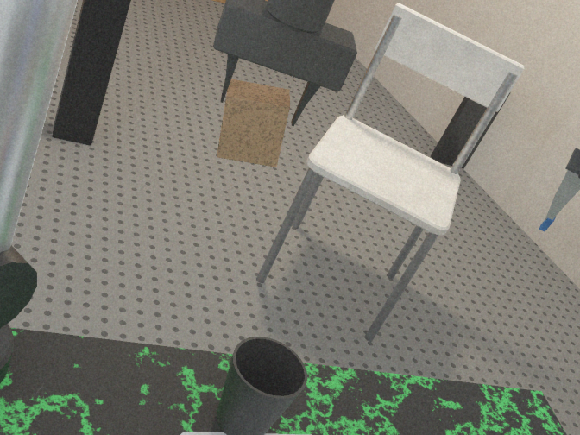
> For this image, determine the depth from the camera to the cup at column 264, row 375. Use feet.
The cup at column 264, row 375 sits about 2.5 ft away.
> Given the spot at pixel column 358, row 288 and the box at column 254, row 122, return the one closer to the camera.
Going with the box at column 254, row 122.
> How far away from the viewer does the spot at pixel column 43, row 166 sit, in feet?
About 7.5 ft.
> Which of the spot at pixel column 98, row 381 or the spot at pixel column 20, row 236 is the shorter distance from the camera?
Closer: the spot at pixel column 98, row 381
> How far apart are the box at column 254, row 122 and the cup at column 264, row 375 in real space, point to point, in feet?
Approximately 0.9 ft.
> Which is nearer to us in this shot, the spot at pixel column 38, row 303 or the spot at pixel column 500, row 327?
the spot at pixel column 38, row 303
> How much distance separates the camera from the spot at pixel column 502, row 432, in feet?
3.0 ft.
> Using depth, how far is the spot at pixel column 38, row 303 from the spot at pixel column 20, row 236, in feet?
Roughly 0.8 ft in a straight line.
